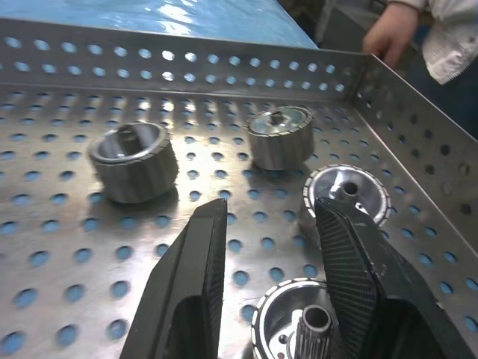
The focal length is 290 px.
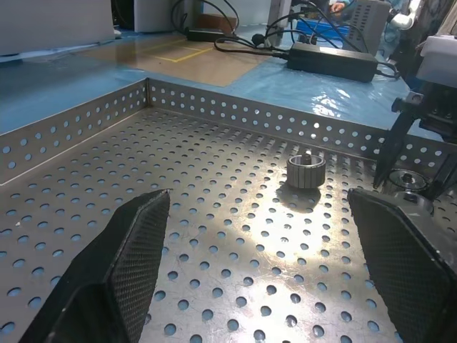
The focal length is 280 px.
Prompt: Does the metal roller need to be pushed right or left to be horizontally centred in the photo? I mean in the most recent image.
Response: left

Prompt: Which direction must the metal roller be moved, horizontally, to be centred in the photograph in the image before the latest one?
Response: right

